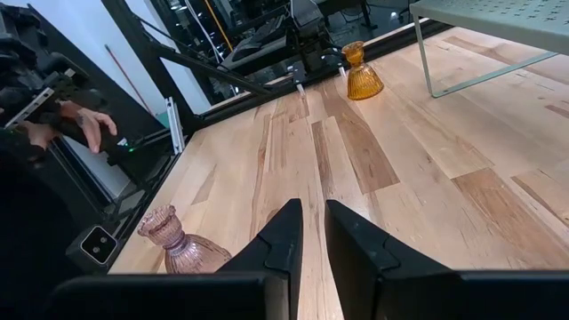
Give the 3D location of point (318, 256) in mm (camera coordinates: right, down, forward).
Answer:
(28, 92, 280)

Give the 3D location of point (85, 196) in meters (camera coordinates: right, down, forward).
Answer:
(-1.726, 0.290, 2.418)

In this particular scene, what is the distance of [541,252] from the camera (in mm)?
206

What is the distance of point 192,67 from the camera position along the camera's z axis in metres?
0.72

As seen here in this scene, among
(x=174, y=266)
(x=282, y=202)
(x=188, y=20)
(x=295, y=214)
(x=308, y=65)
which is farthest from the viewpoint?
(x=188, y=20)

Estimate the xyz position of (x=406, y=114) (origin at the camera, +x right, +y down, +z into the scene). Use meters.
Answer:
(0.174, -0.071, 0.429)

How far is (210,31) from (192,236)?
3711 millimetres

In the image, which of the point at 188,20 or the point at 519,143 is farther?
the point at 188,20

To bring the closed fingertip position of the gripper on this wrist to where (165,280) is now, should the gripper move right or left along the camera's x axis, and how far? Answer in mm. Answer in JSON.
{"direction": "left", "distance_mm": 25}

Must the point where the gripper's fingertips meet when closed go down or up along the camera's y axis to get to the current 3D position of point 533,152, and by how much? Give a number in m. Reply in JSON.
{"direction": "up", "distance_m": 0.028}

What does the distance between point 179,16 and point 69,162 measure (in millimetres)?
2080

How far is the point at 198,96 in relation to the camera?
328.1cm

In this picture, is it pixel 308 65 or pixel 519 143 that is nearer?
pixel 519 143

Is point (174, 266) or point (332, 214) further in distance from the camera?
point (174, 266)

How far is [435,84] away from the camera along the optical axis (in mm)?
468

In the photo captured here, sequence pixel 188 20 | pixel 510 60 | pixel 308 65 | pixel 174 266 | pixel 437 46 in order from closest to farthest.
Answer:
pixel 174 266 → pixel 510 60 → pixel 437 46 → pixel 308 65 → pixel 188 20

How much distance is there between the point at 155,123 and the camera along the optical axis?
10.908ft

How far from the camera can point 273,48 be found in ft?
3.36

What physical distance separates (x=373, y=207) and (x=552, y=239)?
0.461 feet

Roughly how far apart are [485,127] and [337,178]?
0.18 m

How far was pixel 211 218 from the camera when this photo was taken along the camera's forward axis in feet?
1.33

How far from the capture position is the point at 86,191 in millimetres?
2475

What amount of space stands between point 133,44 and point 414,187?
0.69 m

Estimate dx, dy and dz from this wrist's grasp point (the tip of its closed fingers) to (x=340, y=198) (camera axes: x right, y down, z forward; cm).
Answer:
(4.9, 2.4, 22.6)

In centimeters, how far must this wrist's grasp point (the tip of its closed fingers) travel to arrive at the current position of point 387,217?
20.0

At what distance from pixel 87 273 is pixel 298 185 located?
315 millimetres

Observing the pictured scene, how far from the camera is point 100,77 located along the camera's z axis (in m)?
2.77
